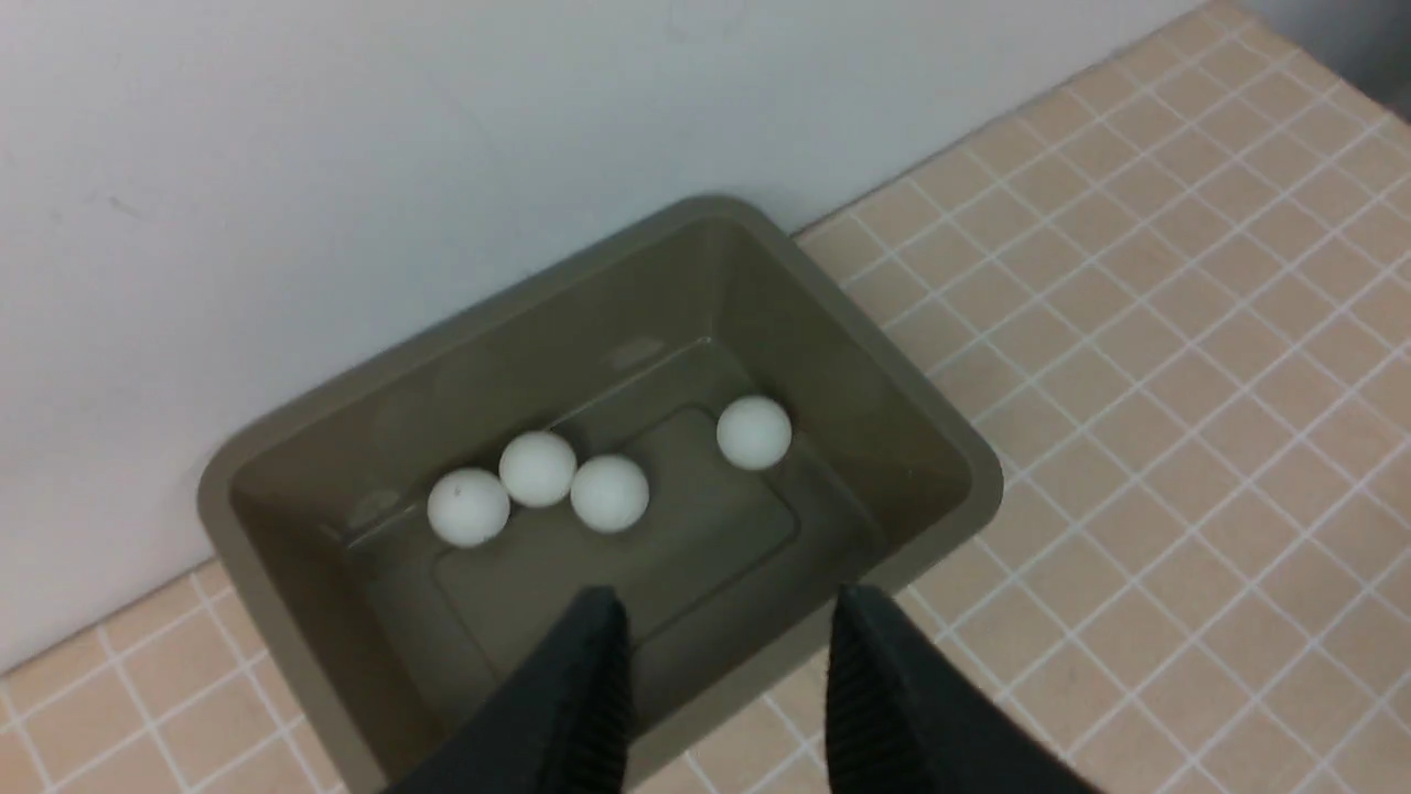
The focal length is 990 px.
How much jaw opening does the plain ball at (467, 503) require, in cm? 4.1 cm
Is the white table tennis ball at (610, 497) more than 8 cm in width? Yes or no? No
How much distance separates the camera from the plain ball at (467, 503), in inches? 19.5 in
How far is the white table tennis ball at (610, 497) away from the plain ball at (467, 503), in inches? 2.8 in
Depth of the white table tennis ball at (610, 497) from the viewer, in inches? 19.5 in
